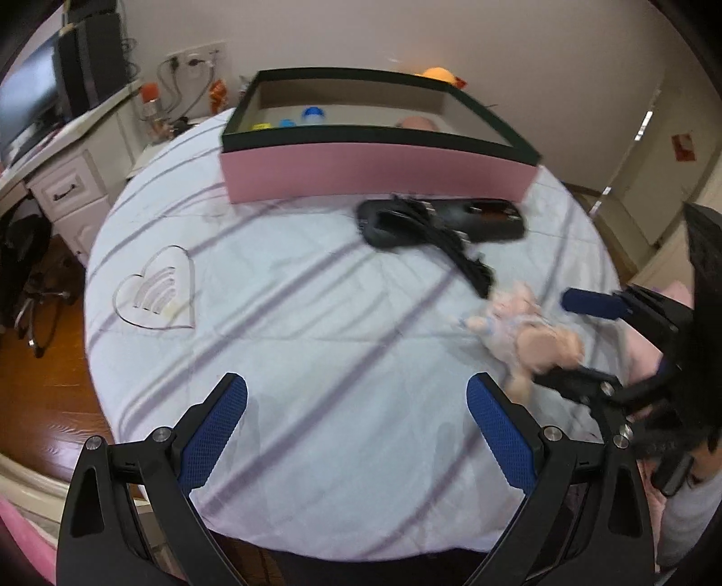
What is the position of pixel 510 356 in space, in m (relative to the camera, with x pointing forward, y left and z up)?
(0.124, -0.080, -0.031)

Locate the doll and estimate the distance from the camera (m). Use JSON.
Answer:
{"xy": [528, 329], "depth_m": 0.114}

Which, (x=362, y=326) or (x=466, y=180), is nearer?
(x=362, y=326)

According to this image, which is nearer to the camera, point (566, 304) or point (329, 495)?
point (329, 495)

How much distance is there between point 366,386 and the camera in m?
0.13

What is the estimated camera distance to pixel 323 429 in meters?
0.11

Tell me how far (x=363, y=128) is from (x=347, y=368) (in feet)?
0.51

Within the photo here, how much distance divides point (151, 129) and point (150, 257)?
105.3 centimetres

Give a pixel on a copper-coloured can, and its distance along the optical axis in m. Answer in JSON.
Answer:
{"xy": [418, 123], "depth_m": 0.212}

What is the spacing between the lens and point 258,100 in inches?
11.03

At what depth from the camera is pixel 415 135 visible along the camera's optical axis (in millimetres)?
176

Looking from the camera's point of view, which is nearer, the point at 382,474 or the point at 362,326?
the point at 382,474

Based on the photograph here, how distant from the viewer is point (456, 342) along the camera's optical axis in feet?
0.48

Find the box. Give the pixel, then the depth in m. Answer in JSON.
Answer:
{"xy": [379, 167], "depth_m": 0.196}

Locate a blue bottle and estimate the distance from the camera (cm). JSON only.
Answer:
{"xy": [314, 114], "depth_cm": 24.3}

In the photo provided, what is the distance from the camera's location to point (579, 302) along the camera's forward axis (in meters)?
0.16

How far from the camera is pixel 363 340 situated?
0.467ft

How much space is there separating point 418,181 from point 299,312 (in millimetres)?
148

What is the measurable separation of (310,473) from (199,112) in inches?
51.46

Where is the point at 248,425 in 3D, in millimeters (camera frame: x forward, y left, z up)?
(111, 48, -59)

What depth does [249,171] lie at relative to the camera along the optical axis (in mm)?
177
